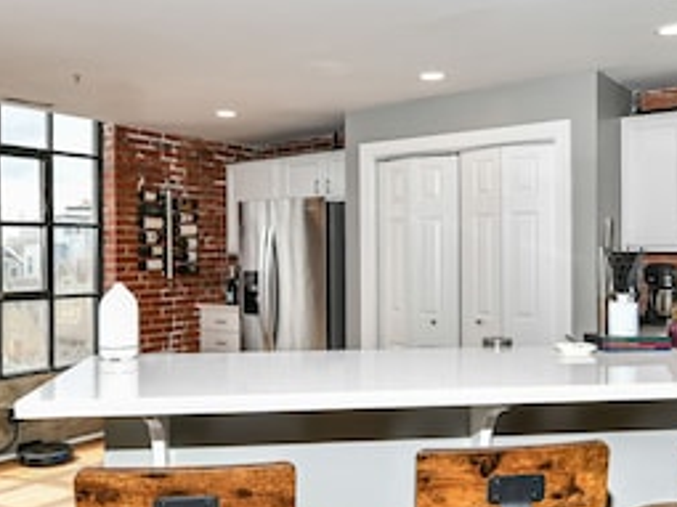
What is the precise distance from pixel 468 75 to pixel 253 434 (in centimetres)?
286

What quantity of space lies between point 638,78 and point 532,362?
2.81m

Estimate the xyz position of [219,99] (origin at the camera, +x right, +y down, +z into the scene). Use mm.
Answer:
(-719, -944, 4678)

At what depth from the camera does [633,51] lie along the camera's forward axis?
3568 millimetres

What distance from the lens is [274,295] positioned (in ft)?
18.0

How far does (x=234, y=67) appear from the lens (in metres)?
3.92

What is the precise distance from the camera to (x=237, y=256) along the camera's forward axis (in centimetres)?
591

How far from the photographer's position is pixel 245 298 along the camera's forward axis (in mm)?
5710

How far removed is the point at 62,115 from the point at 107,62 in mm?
1785

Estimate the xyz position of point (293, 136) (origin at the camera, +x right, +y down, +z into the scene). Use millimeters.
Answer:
(-345, -939, 6098)

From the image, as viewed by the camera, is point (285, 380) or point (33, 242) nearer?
point (285, 380)

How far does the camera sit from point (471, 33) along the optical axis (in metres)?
3.31

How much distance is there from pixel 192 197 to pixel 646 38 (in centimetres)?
387

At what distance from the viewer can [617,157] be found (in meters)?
4.17

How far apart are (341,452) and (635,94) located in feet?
11.5

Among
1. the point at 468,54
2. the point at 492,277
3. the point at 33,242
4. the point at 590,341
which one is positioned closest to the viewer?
the point at 590,341

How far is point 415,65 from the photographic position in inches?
152

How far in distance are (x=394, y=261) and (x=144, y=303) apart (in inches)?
81.9

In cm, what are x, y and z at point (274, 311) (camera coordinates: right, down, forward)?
(-45, 42, 548)

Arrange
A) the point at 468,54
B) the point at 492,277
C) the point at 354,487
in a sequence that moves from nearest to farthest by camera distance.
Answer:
the point at 354,487, the point at 468,54, the point at 492,277

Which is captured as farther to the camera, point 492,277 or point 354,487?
point 492,277

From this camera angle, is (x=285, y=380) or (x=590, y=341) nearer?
(x=285, y=380)

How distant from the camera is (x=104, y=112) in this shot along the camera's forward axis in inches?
199
